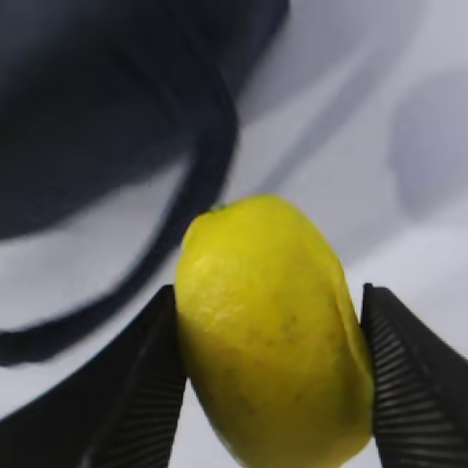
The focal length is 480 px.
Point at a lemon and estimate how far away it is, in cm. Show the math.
Position in the image: (277, 358)
Edges: (185, 365), (354, 314)
Apparent span = sqrt((354 - 185)^2 + (365 - 314)^2) = 177 px
Real span ≈ 3.9 cm
Depth = focal length * real span / apparent span = 480 * 3.9 / 177 = 10.6 cm
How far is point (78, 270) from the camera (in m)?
0.263
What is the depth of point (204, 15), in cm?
16.4
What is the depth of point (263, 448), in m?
0.102
